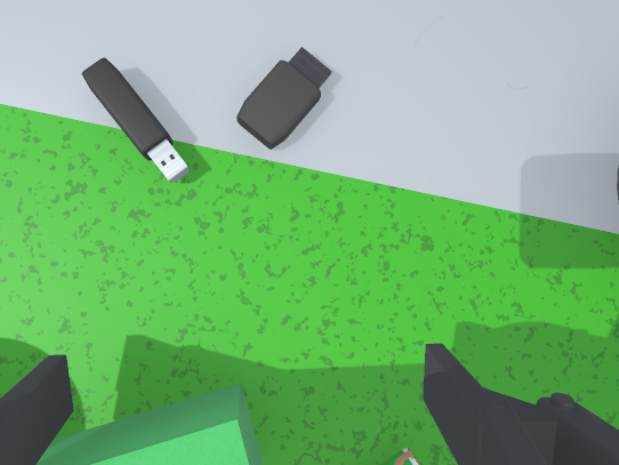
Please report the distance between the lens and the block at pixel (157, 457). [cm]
roughly 11.9 cm
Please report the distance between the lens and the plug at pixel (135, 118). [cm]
roughly 15.4 cm
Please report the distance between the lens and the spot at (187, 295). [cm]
roughly 16.4 cm
